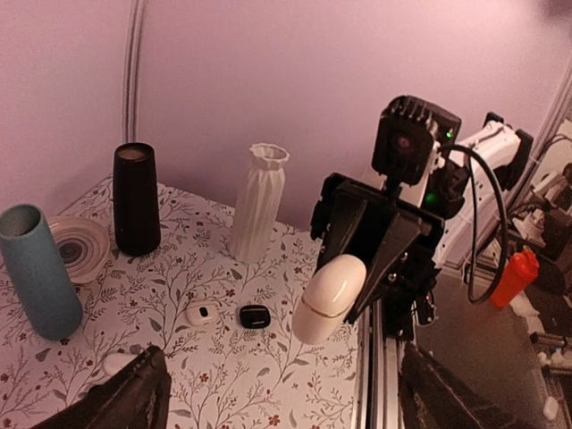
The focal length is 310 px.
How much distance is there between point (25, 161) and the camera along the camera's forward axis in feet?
1.44

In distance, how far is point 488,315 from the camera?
0.64m

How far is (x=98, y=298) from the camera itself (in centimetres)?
45.7

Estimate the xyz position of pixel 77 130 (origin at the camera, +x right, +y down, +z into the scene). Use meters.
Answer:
(-0.466, -0.180, 0.567)

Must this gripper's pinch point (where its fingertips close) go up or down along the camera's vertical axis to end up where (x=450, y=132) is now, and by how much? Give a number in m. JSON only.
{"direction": "up", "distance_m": 0.120}

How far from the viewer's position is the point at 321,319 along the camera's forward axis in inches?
5.31

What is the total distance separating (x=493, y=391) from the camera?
456mm

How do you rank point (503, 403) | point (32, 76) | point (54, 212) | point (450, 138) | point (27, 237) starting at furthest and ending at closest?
point (54, 212)
point (503, 403)
point (32, 76)
point (27, 237)
point (450, 138)

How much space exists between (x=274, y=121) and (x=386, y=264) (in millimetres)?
571

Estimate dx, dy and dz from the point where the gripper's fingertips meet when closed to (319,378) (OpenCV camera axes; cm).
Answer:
(5.9, 22.4, 35.4)

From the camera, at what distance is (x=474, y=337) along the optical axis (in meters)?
0.57

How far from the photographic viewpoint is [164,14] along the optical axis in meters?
0.59

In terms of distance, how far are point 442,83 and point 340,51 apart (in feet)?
0.76

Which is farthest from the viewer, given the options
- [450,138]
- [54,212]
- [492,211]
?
[492,211]

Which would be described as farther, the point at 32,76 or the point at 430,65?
the point at 430,65

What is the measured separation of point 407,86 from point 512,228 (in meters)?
0.96

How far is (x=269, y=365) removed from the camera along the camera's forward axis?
44.9 cm

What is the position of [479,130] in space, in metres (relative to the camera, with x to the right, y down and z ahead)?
(0.453, -0.185, 0.588)

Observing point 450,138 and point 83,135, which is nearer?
point 450,138

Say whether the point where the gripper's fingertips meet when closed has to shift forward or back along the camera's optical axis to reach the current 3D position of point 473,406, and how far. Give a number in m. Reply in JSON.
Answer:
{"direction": "back", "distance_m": 0.040}

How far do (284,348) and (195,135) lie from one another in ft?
1.82

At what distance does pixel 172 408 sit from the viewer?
0.35 m

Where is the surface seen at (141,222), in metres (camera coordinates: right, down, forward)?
(-0.262, 0.023, 0.523)

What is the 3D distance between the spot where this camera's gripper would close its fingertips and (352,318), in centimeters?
8.0

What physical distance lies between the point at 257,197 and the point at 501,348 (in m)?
0.68

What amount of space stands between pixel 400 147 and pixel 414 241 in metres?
0.06

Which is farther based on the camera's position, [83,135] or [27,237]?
[83,135]
